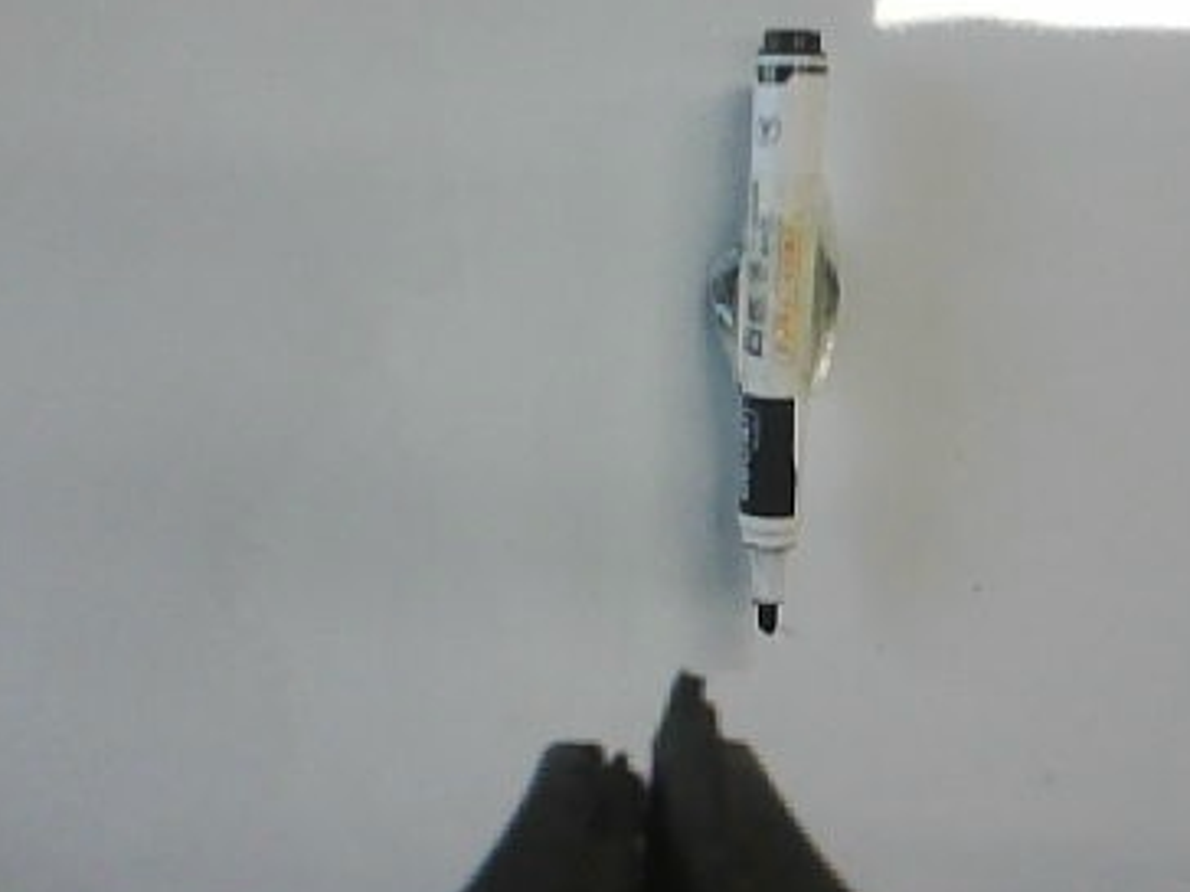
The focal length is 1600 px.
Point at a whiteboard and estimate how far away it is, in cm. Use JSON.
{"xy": [184, 204], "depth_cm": 38.0}
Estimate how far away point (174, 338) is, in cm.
38.8
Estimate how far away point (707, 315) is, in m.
0.380
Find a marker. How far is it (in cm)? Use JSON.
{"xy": [779, 240], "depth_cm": 35.1}
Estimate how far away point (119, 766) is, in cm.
41.5
